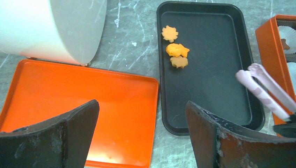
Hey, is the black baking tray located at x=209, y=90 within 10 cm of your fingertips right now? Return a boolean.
False
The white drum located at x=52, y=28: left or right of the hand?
Left
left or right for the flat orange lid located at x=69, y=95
Left
